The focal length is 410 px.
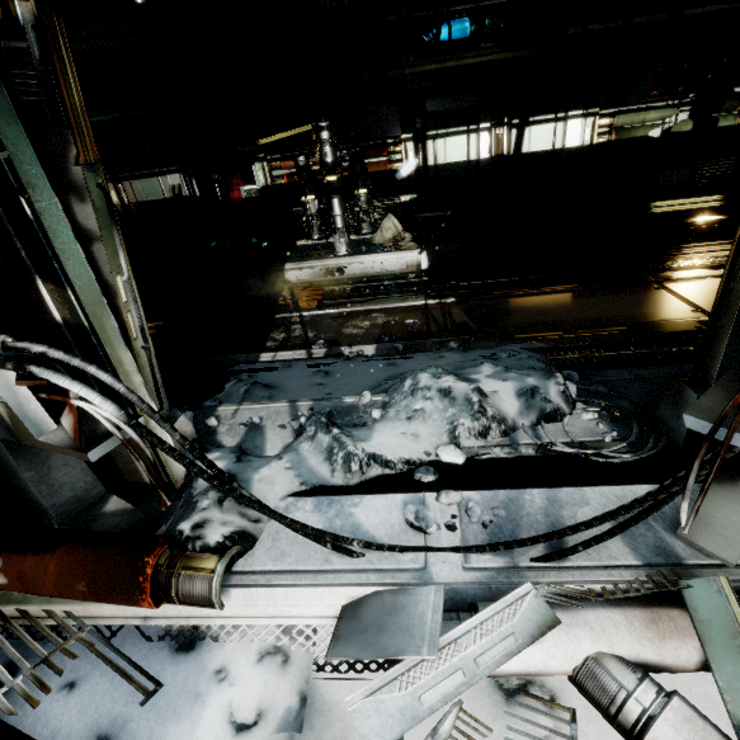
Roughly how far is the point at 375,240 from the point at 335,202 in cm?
142

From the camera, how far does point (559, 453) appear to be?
8.77 feet

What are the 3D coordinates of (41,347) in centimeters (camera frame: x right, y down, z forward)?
(-149, -10, 189)

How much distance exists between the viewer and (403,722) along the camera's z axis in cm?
150

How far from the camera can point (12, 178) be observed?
1939mm

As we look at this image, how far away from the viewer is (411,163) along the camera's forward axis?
9.12 metres

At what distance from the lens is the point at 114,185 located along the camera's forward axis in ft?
32.9

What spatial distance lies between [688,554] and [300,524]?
6.44 ft

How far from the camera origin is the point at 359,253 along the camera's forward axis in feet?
28.2

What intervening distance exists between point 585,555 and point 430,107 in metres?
9.21

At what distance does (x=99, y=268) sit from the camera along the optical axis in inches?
92.3

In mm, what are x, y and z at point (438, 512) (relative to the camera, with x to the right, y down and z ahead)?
(411, 848, 2392)

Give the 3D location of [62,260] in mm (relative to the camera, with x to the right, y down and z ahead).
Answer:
(-1558, -553, 2125)

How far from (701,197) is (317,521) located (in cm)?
986

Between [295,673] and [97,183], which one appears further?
[97,183]

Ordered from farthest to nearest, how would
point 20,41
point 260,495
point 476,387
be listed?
1. point 476,387
2. point 260,495
3. point 20,41

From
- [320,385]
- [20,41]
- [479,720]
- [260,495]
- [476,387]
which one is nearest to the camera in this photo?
[479,720]

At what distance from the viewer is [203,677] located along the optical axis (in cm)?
197

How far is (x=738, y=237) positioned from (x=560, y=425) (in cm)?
148

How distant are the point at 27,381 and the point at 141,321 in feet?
3.38

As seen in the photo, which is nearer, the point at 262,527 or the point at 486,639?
the point at 486,639

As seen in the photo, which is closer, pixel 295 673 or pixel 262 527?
pixel 295 673

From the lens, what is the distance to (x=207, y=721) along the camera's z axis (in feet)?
5.99
